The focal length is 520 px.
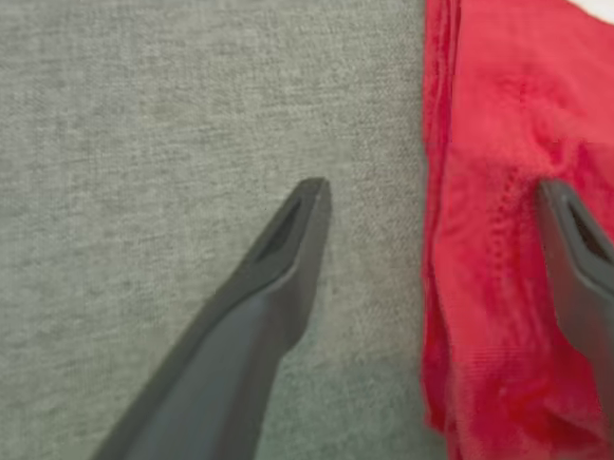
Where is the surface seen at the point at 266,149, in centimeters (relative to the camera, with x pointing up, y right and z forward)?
(1.8, -0.8, 11.8)

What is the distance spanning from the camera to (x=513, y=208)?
0.101 meters

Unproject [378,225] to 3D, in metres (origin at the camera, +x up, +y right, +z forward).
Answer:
(0.001, 0.016, 0.112)

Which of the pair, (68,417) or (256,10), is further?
(256,10)

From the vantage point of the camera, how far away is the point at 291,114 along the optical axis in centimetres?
12.1

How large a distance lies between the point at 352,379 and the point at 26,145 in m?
0.082

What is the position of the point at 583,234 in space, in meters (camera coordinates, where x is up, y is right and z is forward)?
(-0.001, 0.047, 0.081)

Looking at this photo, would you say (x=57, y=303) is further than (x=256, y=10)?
No

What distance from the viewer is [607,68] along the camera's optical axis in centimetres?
11.7

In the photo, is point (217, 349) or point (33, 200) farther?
point (33, 200)

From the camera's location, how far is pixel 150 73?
12.5 centimetres

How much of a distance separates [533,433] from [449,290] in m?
0.031

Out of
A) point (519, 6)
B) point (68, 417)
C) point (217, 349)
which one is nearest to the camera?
point (217, 349)

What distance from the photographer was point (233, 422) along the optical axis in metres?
0.068

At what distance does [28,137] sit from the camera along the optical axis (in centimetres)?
11.9

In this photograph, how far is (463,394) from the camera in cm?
9.6

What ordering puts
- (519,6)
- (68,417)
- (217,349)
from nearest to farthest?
(217,349)
(68,417)
(519,6)

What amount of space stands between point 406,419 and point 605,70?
96 millimetres

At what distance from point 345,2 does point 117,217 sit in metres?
0.077

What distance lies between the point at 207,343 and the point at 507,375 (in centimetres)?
5.7

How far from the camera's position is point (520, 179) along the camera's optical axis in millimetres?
100

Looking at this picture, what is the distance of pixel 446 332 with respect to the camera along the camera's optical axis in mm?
102
